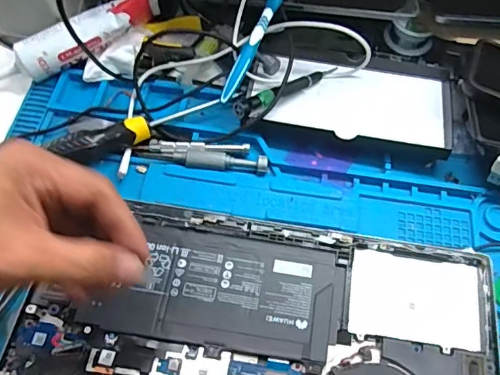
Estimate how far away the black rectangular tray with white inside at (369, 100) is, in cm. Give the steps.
Endpoints: (268, 113), (452, 143)
True span: about 18.4 cm
Apparent span = sqrt((452 - 268)^2 + (143 - 113)^2) = 186 px
Focal length: about 480 px
Distance = focal length * true span / apparent span = 480 * 18.4 / 186 = 47.5 cm
